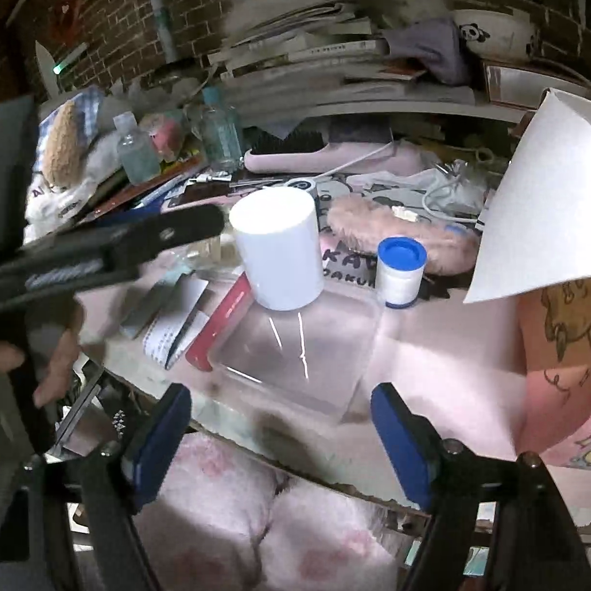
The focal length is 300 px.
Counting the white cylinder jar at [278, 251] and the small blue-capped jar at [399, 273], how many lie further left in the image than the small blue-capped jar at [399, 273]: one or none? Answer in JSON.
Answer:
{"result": "one"}
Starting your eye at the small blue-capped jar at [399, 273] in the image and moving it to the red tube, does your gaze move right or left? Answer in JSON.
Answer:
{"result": "left"}
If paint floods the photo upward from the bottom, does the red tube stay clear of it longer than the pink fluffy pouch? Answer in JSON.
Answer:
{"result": "no"}
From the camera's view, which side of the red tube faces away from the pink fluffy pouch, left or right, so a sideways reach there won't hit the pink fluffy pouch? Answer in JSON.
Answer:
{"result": "left"}
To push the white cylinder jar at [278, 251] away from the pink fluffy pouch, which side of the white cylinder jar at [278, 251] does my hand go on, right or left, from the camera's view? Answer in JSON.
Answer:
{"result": "right"}
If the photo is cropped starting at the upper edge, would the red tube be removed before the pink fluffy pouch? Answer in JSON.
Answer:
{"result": "no"}
